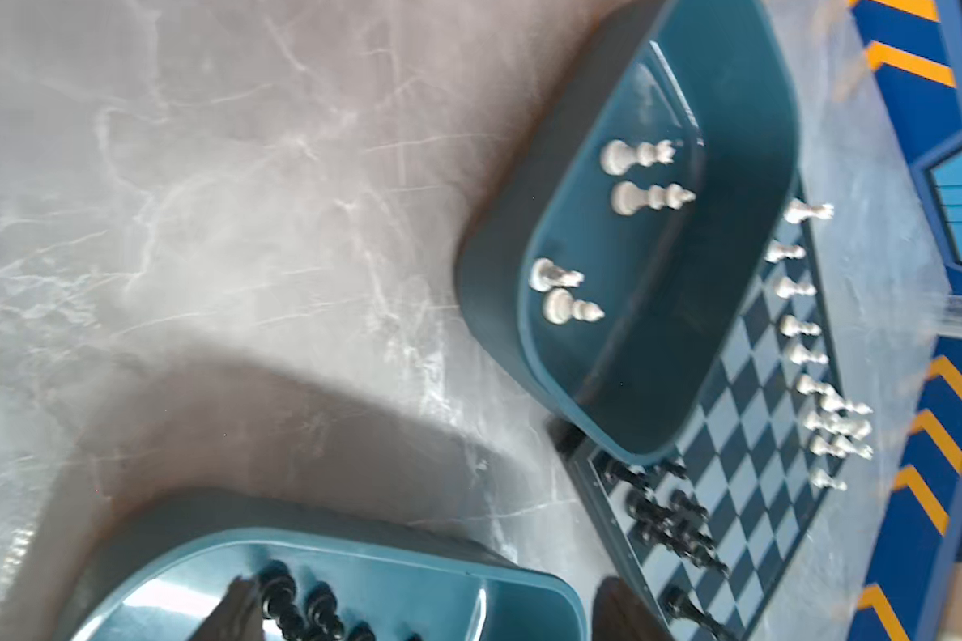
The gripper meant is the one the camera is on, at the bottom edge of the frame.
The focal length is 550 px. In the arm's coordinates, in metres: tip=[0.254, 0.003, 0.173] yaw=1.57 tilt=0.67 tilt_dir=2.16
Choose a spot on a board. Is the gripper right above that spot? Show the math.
Board: at (755, 404)
Going straight down, the gripper lands at: (210, 391)
Error right in the picture: about 0.419 m
Error up in the picture: about -0.070 m
Picture right, in the arm's axes = (cos(yaw), sin(yaw)) = (cos(1.57), sin(1.57)) = (0.001, 1.000)
Picture up, in the arm's axes = (-sin(yaw), cos(yaw)) = (-1.000, 0.001)
Move = error right * picture right + error up * picture up = 0.419 * (0.001, 1.000) + (-0.070) * (-1.000, 0.001) = (0.070, 0.419) m
Target = tip + move = (0.254, 0.003) + (0.070, 0.419) = (0.324, 0.422) m
Distance to move = sqrt(0.070^2 + 0.419^2) = 0.425 m
Lined up (within 0.02 m)? 0.425 >= 0.02, so no
